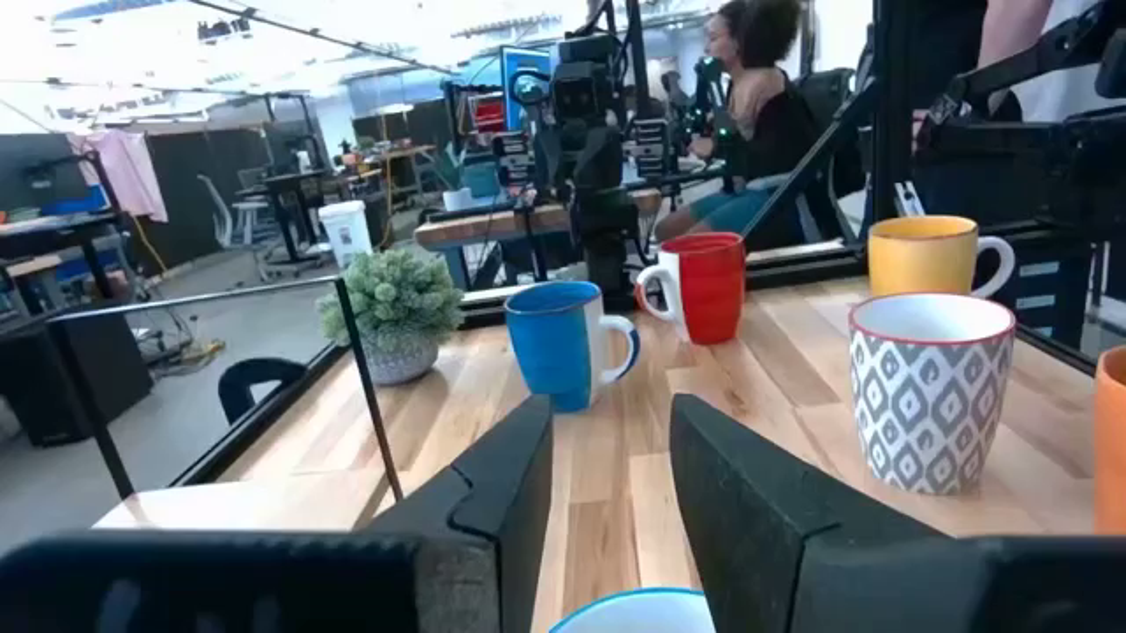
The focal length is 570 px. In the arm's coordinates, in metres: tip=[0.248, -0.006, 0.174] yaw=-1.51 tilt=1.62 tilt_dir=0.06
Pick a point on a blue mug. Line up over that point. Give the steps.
Blue mug: at (560, 326)
Where the gripper would land: below the image
Gap right in the image ≈ -0.034 m
Gap up in the image ≈ 0.349 m
Image right, in the arm's axes = (cos(yaw), sin(yaw)) = (cos(-1.51), sin(-1.51)) = (0.061, -0.998)
Image up, in the arm's axes = (-sin(yaw), cos(yaw)) = (0.998, 0.061)
Move = gap right * image right + gap up * image up = -0.034 * (0.061, -0.998) + 0.349 * (0.998, 0.061) = (0.346, 0.055) m
New position = tip + move = (0.248, -0.006) + (0.346, 0.055) = (0.594, 0.049) m
Length of the move = sqrt(0.346^2 + 0.055^2) = 0.350 m
Lined up before the move (within 0.02 m)? 0.350 >= 0.02, so no
